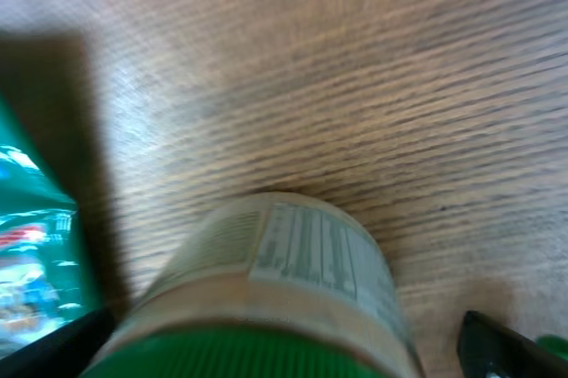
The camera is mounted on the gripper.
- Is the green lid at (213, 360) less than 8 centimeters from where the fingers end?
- Yes
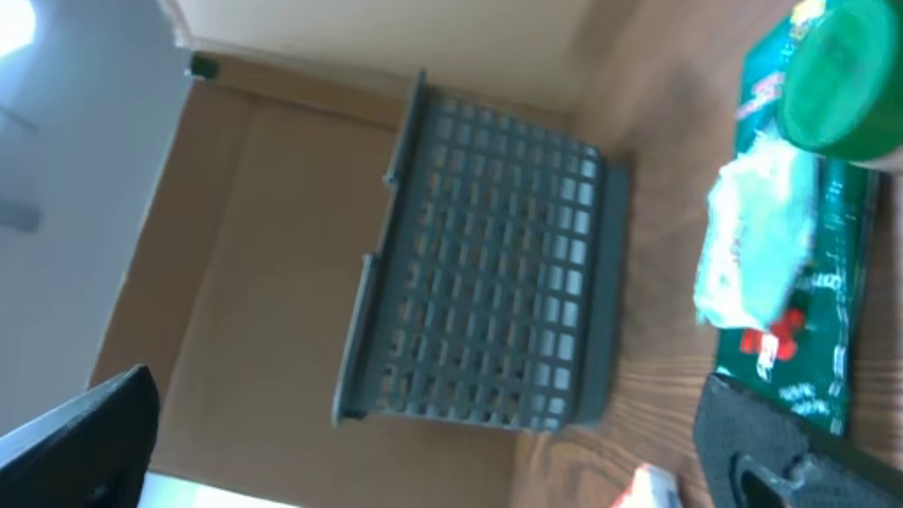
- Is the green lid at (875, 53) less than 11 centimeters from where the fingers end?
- No
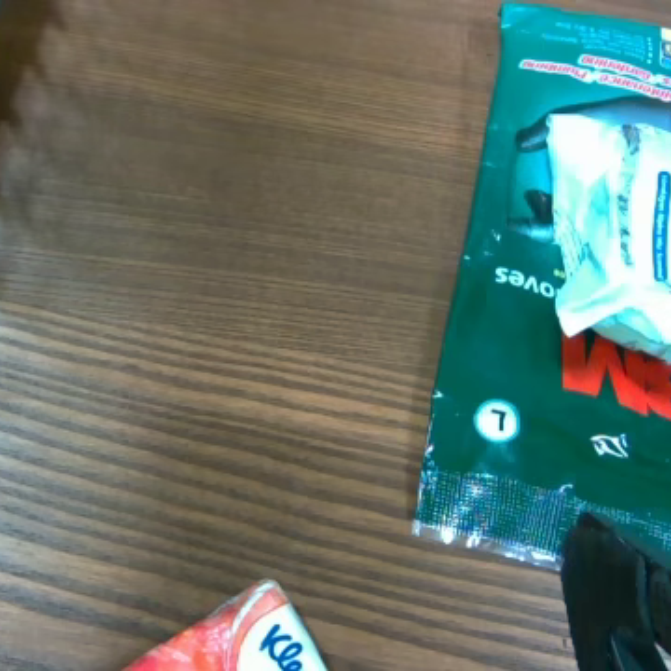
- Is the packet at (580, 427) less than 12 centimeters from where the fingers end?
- No
